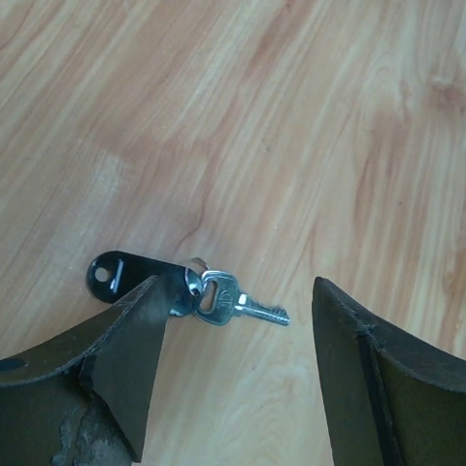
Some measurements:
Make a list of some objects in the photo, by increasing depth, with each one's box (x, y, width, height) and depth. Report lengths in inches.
black key tag: [86, 250, 115, 60], 6.8 in
silver key: [194, 270, 96, 56], 7.7 in

